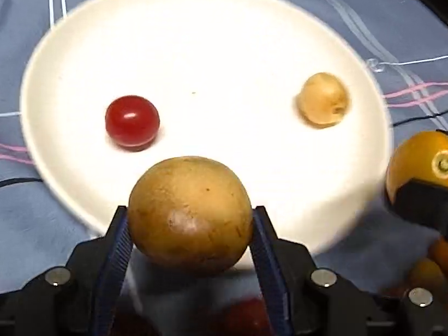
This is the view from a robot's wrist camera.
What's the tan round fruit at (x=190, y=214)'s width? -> 1.7 inches.
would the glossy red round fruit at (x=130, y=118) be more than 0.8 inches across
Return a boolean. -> True
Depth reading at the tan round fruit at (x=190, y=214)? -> 4.0 inches.
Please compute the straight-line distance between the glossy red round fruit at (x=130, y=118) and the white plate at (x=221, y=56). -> 4.5 inches.
